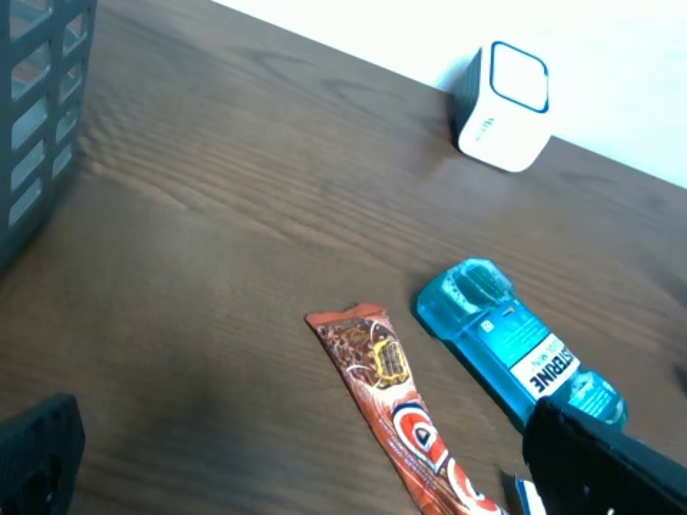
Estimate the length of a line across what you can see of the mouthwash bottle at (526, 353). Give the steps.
Actual size ≈ 5.4 cm
Edges: (490, 388), (550, 331)
Size in the image = sqrt((550 - 490)^2 + (388 - 331)^2) = 83 px
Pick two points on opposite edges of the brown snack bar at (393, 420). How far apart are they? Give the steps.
Actual size ≈ 3.1 cm
Edges: (373, 433), (423, 403)
Size in the image = sqrt((423 - 373)^2 + (433 - 403)^2) = 58 px
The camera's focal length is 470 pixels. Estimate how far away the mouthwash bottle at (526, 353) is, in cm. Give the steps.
Distance from the camera = focal length * actual size / size in the image = 470 * 5.4 / 83 = 30.6 cm
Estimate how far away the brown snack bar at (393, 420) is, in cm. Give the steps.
Distance from the camera = focal length * actual size / size in the image = 470 * 3.1 / 58 = 25.1 cm
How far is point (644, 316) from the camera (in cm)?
41.5
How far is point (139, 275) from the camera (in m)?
0.26
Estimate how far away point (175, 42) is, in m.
0.44
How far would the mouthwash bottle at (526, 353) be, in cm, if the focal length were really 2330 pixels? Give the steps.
Distance from the camera = focal length * actual size / size in the image = 2330 * 5.4 / 83 = 151.6 cm
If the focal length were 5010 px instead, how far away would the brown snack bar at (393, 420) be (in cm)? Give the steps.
Distance from the camera = focal length * actual size / size in the image = 5010 * 3.1 / 58 = 267.8 cm
